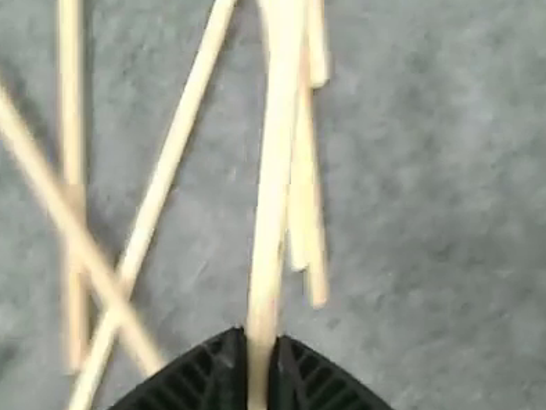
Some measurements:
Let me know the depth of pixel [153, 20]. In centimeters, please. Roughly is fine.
19 centimeters.
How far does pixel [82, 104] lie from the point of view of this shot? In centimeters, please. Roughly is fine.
19 centimeters.
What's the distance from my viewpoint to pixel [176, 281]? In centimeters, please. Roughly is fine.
21 centimeters.
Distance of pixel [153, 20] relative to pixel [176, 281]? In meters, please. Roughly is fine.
0.08 meters.
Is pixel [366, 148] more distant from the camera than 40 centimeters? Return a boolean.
False
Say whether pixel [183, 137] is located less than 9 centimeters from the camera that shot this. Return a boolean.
False
